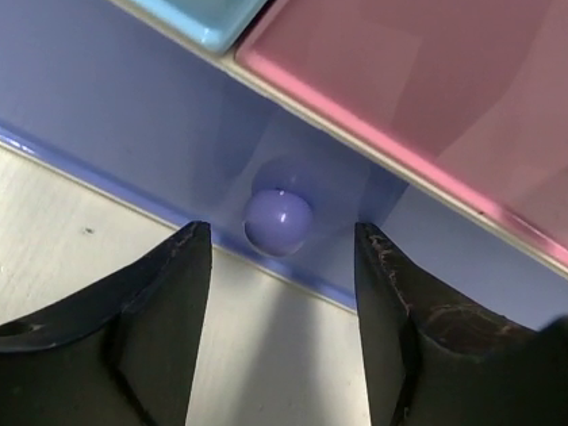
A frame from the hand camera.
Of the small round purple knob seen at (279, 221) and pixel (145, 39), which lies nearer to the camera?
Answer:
Pixel (145, 39).
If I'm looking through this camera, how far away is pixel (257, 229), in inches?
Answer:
5.6 inches.
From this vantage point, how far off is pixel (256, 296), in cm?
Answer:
17.7 centimetres.
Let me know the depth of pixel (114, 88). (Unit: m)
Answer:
0.115 metres.
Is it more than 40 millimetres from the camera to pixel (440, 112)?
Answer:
Yes.
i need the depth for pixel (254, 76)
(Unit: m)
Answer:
0.096 metres.
